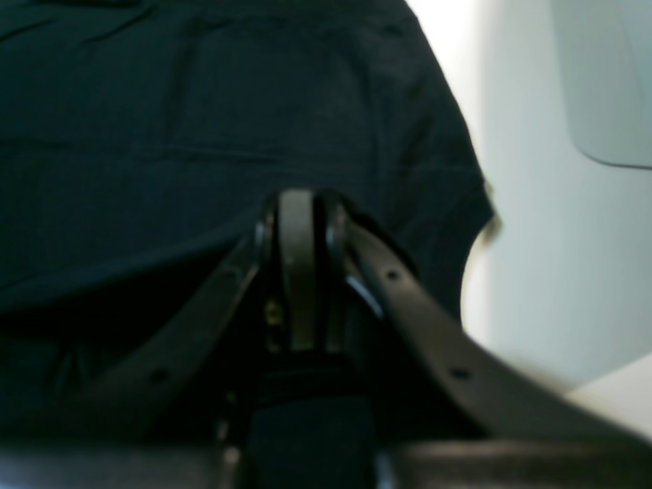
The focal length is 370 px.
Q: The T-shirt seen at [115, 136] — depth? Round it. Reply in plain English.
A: Estimated at 11 inches.
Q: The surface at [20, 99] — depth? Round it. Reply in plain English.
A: Estimated at 12 inches.
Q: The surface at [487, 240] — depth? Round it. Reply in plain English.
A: Estimated at 10 inches.
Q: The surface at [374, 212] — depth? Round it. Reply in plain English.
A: Estimated at 10 inches.
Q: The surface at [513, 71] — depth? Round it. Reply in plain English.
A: Estimated at 12 inches.
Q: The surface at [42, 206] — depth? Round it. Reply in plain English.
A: Estimated at 10 inches.
